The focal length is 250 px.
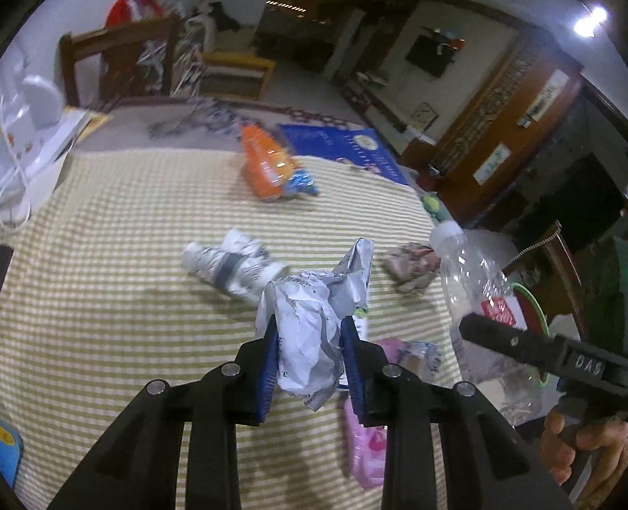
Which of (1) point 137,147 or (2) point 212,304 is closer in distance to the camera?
(2) point 212,304

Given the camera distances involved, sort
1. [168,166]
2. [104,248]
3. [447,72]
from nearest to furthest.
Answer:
[104,248]
[168,166]
[447,72]

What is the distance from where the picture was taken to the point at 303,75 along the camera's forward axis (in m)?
3.34

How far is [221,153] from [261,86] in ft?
5.38

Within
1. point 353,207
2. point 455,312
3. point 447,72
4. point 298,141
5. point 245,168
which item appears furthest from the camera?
point 447,72

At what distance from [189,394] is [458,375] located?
13.68 inches

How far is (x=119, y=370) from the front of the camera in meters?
0.15

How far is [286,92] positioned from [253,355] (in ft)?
10.51

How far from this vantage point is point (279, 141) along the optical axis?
0.43 metres

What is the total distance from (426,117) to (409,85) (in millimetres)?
625

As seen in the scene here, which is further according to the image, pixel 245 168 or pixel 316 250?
pixel 245 168

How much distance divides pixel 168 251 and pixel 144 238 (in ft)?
0.12

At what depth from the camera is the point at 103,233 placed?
0.21 m

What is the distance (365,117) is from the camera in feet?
9.28

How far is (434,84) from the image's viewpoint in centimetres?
217.5

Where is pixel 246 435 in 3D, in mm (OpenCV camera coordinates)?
(-58, 153, 166)

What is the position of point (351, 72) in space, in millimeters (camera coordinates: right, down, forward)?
(647, -3117, 3376)

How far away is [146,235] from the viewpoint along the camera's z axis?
23.1 cm

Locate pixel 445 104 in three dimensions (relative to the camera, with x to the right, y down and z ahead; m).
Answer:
(1.459, -1.682, 2.113)

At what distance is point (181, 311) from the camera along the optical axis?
0.20 metres

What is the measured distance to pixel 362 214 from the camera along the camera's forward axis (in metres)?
0.38

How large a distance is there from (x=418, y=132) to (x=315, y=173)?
99.20 inches

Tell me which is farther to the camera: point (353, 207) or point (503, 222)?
point (503, 222)
